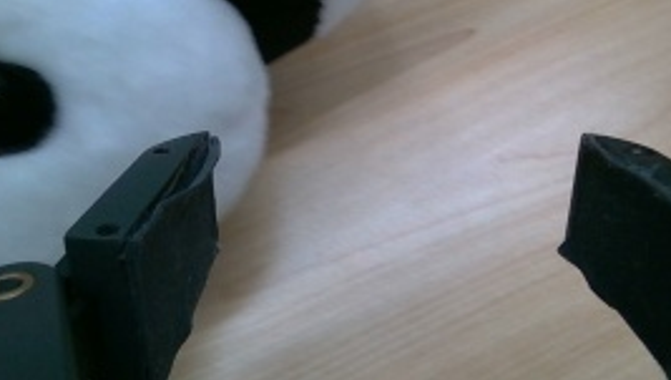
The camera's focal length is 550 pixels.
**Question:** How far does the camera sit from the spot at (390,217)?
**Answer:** 20.4 centimetres.

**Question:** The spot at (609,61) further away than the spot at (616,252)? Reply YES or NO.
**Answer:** YES.

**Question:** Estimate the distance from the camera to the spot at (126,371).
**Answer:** 7.3 centimetres.

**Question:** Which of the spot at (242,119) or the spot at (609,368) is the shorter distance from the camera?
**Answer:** The spot at (242,119).

